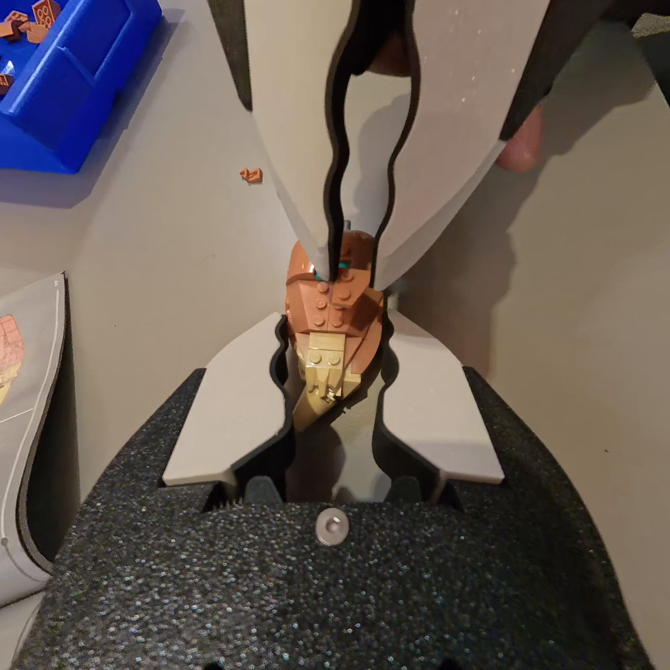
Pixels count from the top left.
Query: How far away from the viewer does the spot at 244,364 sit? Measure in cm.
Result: 9.4 cm
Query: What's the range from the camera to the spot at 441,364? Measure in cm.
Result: 9.3 cm
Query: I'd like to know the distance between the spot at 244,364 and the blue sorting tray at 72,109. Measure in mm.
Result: 247 mm
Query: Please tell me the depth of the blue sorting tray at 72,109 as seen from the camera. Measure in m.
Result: 0.195 m
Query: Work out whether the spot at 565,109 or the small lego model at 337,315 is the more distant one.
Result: the spot at 565,109
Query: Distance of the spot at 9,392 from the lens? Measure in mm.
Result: 160 mm
